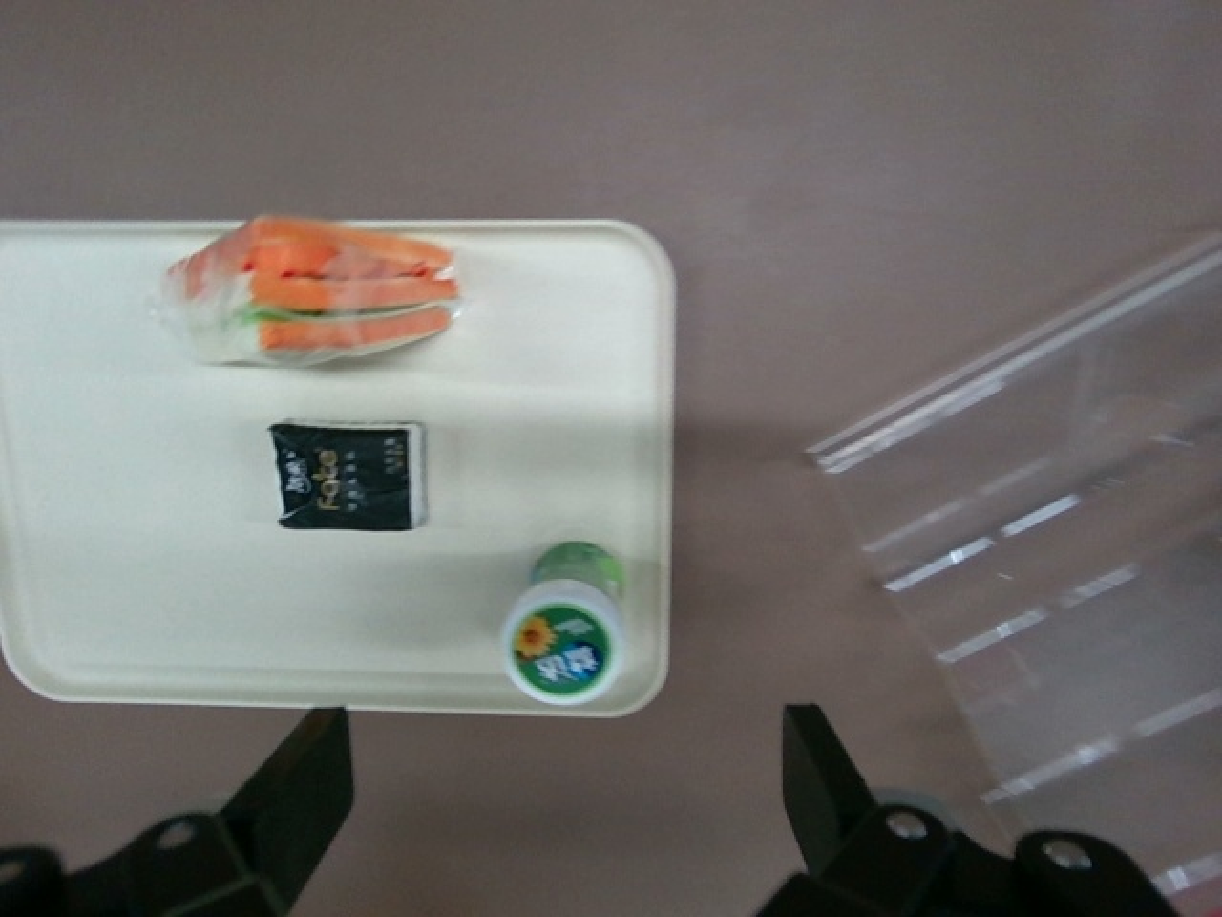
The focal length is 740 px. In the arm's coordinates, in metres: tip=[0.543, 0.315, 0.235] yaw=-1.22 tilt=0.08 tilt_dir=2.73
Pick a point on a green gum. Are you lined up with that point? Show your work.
Green gum: pixel (568, 637)
Spot straight below the gripper: (628, 474)
Error right in the image ~ -0.024 m
Error up in the image ~ -0.056 m
Image right, in the arm's axes = (cos(yaw), sin(yaw)) = (cos(-1.22), sin(-1.22)) = (0.344, -0.939)
Image up, in the arm's axes = (-sin(yaw), cos(yaw)) = (0.939, 0.344)
Move = error right * image right + error up * image up = -0.024 * (0.344, -0.939) + (-0.056) * (0.939, 0.344) = (-0.061, 0.003) m
New position = tip + move = (0.543, 0.315) + (-0.061, 0.003) = (0.482, 0.318) m
Distance to move = sqrt((-0.061)**2 + 0.003**2) = 0.061 m
Lined up (within 0.02 m)? 0.061 >= 0.02, so no
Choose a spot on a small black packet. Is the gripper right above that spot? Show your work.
Small black packet: pixel (348, 476)
Spot straight below the gripper: (628, 474)
Error right in the image ~ -0.139 m
Error up in the image ~ 0.006 m
Image right, in the arm's axes = (cos(yaw), sin(yaw)) = (cos(-1.22), sin(-1.22)) = (0.344, -0.939)
Image up, in the arm's axes = (-sin(yaw), cos(yaw)) = (0.939, 0.344)
Move = error right * image right + error up * image up = -0.139 * (0.344, -0.939) + 0.006 * (0.939, 0.344) = (-0.042, 0.133) m
New position = tip + move = (0.543, 0.315) + (-0.042, 0.133) = (0.501, 0.448) m
Distance to move = sqrt((-0.042)**2 + 0.133**2) = 0.139 m
Lined up (within 0.02 m)? 0.139 >= 0.02, so no
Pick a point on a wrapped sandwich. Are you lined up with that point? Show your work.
Wrapped sandwich: pixel (316, 287)
Spot straight below the gripper: (628, 474)
Error right in the image ~ -0.122 m
Error up in the image ~ 0.096 m
Image right, in the arm's axes = (cos(yaw), sin(yaw)) = (cos(-1.22), sin(-1.22)) = (0.344, -0.939)
Image up, in the arm's axes = (-sin(yaw), cos(yaw)) = (0.939, 0.344)
Move = error right * image right + error up * image up = -0.122 * (0.344, -0.939) + 0.096 * (0.939, 0.344) = (0.048, 0.148) m
New position = tip + move = (0.543, 0.315) + (0.048, 0.148) = (0.591, 0.463) m
Distance to move = sqrt(0.048**2 + 0.148**2) = 0.156 m
Lined up (within 0.02 m)? 0.156 >= 0.02, so no
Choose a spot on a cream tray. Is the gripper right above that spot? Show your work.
Cream tray: pixel (115, 612)
Spot straight below the gripper: (628, 474)
Error right in the image ~ -0.299 m
Error up in the image ~ -0.080 m
Image right, in the arm's axes = (cos(yaw), sin(yaw)) = (cos(-1.22), sin(-1.22)) = (0.344, -0.939)
Image up, in the arm's axes = (-sin(yaw), cos(yaw)) = (0.939, 0.344)
Move = error right * image right + error up * image up = -0.299 * (0.344, -0.939) + (-0.080) * (0.939, 0.344) = (-0.178, 0.253) m
New position = tip + move = (0.543, 0.315) + (-0.178, 0.253) = (0.365, 0.568) m
Distance to move = sqrt((-0.178)**2 + 0.253**2) = 0.309 m
Lined up (within 0.02 m)? 0.309 >= 0.02, so no
